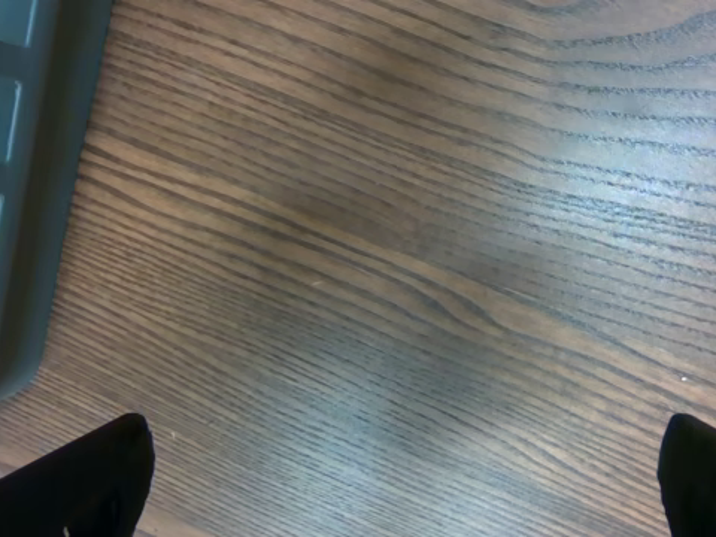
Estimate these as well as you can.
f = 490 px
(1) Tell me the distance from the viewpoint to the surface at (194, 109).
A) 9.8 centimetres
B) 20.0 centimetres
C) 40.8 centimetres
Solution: B
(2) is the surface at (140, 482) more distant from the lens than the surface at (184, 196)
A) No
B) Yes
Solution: A
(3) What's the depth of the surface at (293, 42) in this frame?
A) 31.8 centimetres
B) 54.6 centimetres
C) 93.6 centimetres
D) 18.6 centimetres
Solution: D
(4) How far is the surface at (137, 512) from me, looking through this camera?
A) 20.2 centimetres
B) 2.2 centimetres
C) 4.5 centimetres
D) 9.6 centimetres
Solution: D
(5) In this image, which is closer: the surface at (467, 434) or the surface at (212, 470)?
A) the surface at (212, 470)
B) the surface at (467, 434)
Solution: B
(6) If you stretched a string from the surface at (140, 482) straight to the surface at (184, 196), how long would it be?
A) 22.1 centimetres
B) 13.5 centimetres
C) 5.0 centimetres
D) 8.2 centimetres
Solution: B
